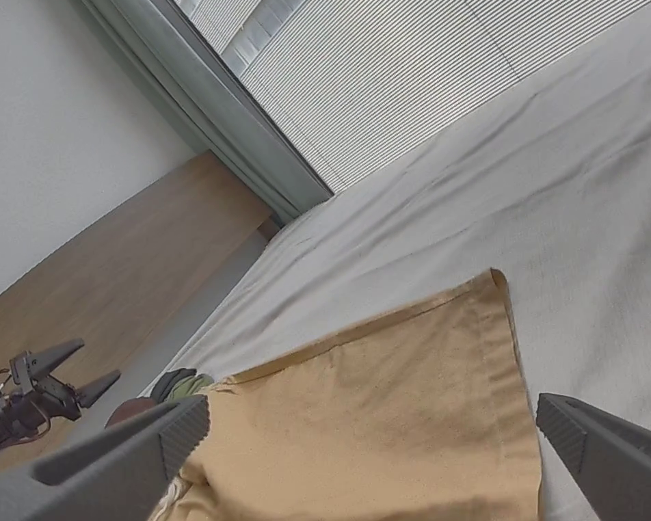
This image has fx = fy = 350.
Find the distance between the spot at (x=373, y=63) and the camera. Round it.
Roughly 1.08 meters.
Next, the distance between the spot at (x=536, y=216) and the spot at (x=354, y=292). Round it.
Roughly 0.27 meters.
Distance of the spot at (x=536, y=216) from the lens? Round it.
Roughly 0.31 meters.
Tell me the distance between the spot at (x=554, y=496) and the spot at (x=421, y=322). Round it.
Roughly 0.20 meters.
does the spot at (x=421, y=322) sit further than 0.7 meters away from the lens
Write 1 for yes and 0 for no.
0
Distance of the spot at (x=554, y=496) from the lens? Round it.
Roughly 0.13 meters.
